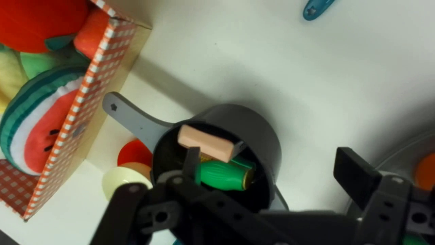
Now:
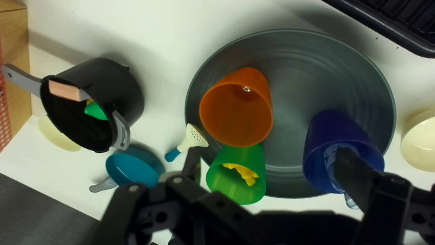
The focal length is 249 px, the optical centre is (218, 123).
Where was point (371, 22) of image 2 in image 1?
out of view
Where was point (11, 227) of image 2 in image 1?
out of view
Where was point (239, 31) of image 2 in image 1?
out of view
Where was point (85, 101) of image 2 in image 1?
[190, 156]
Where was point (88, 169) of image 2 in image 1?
hidden
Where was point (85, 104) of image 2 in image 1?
[191, 160]
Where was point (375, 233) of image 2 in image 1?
on the gripper
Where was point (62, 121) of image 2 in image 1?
hidden
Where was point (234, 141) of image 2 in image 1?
out of view
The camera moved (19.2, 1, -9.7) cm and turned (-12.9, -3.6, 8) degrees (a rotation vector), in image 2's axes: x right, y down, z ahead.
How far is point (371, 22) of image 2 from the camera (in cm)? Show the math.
Match in image 1: out of view, so can't triangulate
Depth ≈ 22.7 cm
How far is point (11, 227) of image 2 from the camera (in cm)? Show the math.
Match in image 1: out of view, so can't triangulate
Depth ≈ 99.4 cm
